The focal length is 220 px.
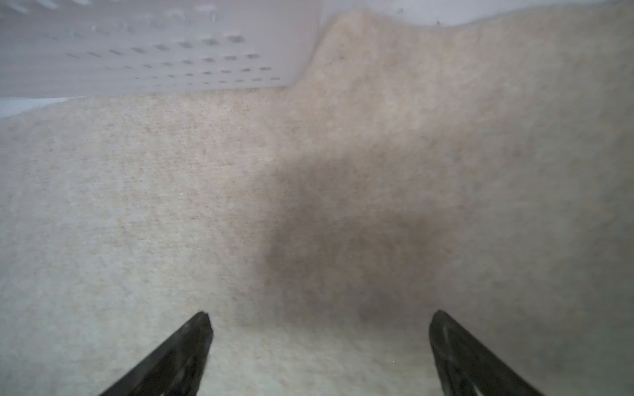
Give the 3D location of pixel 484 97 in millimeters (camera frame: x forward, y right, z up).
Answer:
(127, 97, 53)

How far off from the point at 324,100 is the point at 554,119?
127 millimetres

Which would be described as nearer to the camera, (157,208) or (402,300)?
(402,300)

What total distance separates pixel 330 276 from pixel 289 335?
40 mm

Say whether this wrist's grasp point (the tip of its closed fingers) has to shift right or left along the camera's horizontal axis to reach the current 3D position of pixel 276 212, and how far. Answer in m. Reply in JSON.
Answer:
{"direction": "left", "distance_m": 0.024}

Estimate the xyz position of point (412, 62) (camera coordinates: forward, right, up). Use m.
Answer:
(0.134, 0.059, 0.076)

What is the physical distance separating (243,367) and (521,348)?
149mm

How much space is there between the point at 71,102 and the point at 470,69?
27.3 centimetres

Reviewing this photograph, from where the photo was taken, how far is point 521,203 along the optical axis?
0.119 meters

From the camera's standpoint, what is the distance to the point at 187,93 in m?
0.151

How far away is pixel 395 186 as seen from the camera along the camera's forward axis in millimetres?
128

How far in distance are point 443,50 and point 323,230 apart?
122 mm

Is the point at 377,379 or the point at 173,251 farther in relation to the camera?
the point at 173,251

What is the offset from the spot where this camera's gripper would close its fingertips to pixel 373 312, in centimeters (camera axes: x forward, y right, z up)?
(2.8, 3.2, -0.9)

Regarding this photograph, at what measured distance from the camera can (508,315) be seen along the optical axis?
0.114m

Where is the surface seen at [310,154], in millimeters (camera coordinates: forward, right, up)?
(136, -3, 24)

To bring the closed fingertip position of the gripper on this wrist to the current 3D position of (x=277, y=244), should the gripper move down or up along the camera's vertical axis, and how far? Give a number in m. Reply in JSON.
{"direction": "up", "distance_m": 0.024}

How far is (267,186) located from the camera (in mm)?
137

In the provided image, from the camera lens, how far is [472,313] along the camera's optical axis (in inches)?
4.60

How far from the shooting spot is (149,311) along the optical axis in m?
0.140

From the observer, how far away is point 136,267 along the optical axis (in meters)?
0.144

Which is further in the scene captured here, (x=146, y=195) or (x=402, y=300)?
(x=146, y=195)

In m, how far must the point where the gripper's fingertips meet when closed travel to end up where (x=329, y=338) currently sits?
0.038

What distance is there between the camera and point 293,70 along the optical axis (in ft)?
0.422

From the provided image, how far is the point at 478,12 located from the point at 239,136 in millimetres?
160
